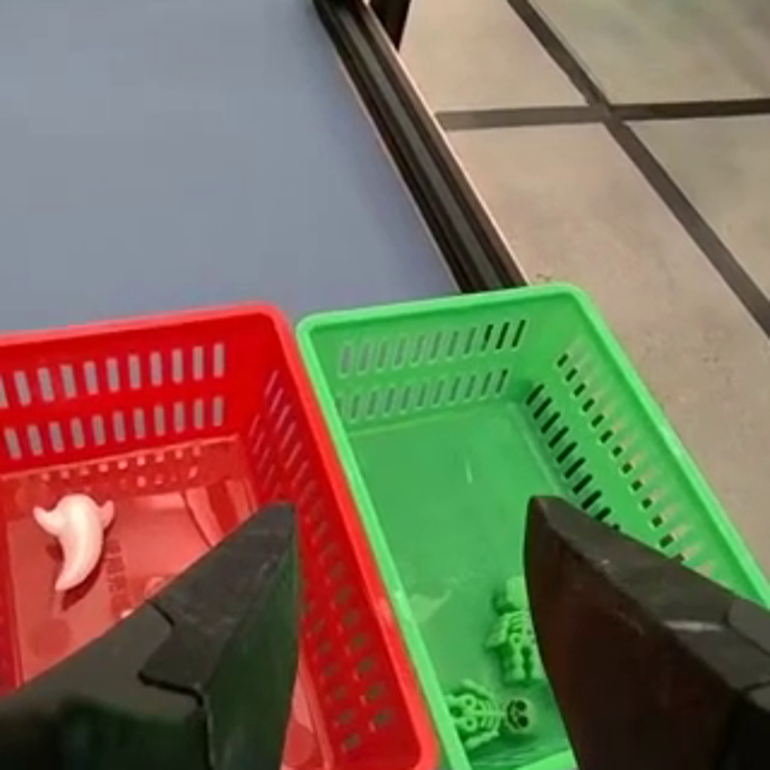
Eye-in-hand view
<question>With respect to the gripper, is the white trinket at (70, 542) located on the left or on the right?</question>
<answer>left</answer>
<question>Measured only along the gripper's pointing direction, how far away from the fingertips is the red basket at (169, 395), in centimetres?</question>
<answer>approx. 16.0 centimetres</answer>
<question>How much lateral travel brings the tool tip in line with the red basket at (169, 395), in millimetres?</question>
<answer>left by 67 millimetres</answer>
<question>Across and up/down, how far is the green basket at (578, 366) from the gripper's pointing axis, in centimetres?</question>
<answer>right by 8.1 centimetres and down by 3.0 centimetres</answer>
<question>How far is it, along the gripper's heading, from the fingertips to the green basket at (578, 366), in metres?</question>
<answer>approx. 0.184 metres</answer>
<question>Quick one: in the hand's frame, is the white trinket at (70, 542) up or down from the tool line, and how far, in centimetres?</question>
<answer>down by 6.9 centimetres</answer>
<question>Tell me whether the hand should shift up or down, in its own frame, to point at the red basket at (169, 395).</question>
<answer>down</answer>
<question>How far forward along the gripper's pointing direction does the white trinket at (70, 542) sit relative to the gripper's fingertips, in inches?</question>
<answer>approx. 4.9 inches</answer>
